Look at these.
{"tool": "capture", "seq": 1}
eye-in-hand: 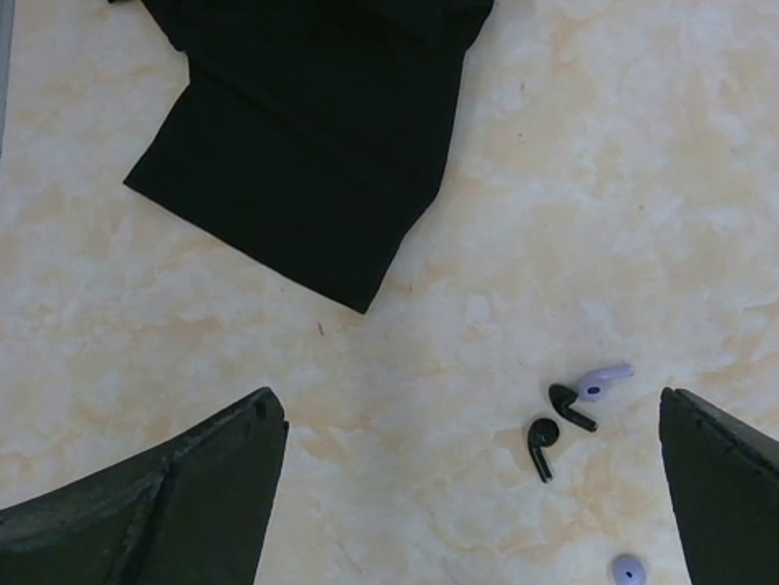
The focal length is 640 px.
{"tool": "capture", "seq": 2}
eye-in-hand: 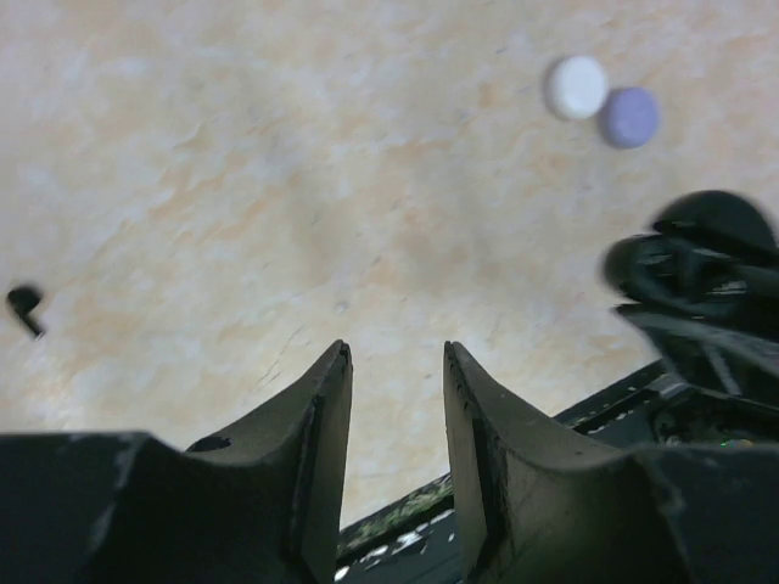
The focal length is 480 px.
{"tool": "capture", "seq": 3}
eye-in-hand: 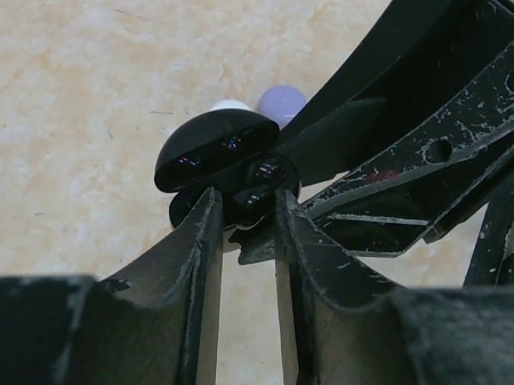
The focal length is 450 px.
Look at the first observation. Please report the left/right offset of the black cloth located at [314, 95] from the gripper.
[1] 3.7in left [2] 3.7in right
[1] 3.7in left
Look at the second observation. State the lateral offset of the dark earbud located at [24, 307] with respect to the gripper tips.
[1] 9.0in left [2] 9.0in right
[1] 9.0in left
